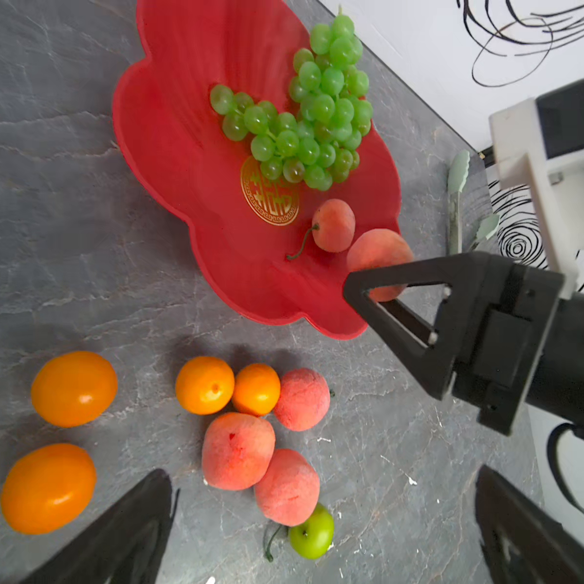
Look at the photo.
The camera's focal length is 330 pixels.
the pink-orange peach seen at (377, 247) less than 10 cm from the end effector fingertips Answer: Nope.
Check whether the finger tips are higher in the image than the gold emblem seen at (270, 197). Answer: Nope.
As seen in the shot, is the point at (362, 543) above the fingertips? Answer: Nope.
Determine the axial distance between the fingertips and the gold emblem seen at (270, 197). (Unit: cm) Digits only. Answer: 22.1
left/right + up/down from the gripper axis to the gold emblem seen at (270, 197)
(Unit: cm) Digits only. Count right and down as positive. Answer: -4.6, -3.2
